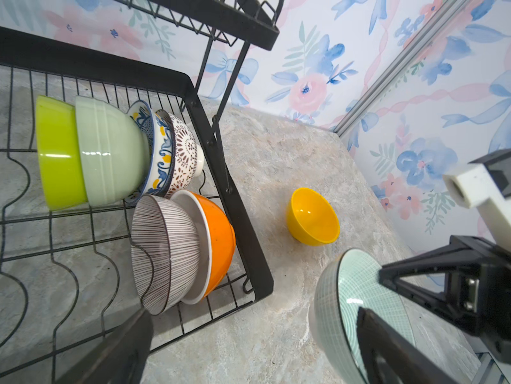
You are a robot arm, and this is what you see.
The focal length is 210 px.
**Does the white striped bowl at (170, 251) appear on the left or right relative to the tool tip? Answer in JSON.**
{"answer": "left"}

**How long is a straight line from the fingertips to the yellow bowl at (312, 223)? [inches] A rough figure will do. Answer in JSON.**
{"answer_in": 14}

**After going 1 inch forward, am I still short of the white striped bowl at (170, 251)? Answer in JSON.**
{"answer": true}

